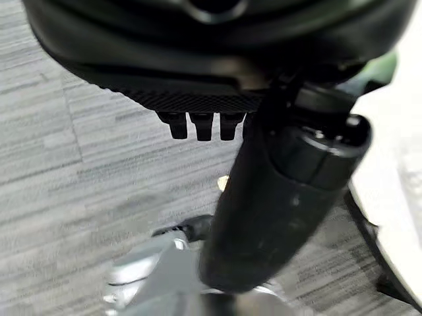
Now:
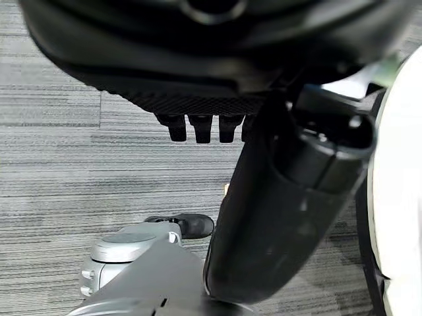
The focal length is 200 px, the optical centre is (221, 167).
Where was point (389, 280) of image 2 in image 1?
[378, 227]
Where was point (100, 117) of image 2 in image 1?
[80, 152]
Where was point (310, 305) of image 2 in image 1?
[328, 267]
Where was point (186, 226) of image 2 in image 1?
[191, 230]
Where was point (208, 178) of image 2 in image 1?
[200, 179]
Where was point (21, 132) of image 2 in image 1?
[10, 189]
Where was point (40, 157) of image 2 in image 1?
[36, 207]
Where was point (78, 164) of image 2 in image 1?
[73, 203]
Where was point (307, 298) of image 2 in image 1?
[324, 262]
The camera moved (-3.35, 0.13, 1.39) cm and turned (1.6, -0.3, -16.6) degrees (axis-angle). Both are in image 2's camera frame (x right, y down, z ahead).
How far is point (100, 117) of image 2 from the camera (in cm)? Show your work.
Same point in image 1: (80, 152)
Lens distortion: small
With the camera's turn undone = (80, 152) rotated by (-1.6, 0.3, 16.6) degrees = (91, 118)
Disparity in x = 91 − 100 = -9 px, too small to triangulate
Estimated depth ≈ 58.3 cm
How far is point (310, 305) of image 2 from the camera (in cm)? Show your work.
Same point in image 1: (328, 267)
Lens distortion: small
With the camera's turn undone = (328, 267) rotated by (-1.6, 0.3, 16.6) degrees = (297, 302)
Disparity in x = 297 − 310 = -13 px
Pixels from centre = 297 − 221 = 76 px
Depth = (focal length × move right − pixels from centre × move ahead) / disparity = (200 × (-3.35) − 76 × 1.39) / (-13) = (-670 − 105.64) / (-13) = -775.64 / (-13) = 59.7 cm
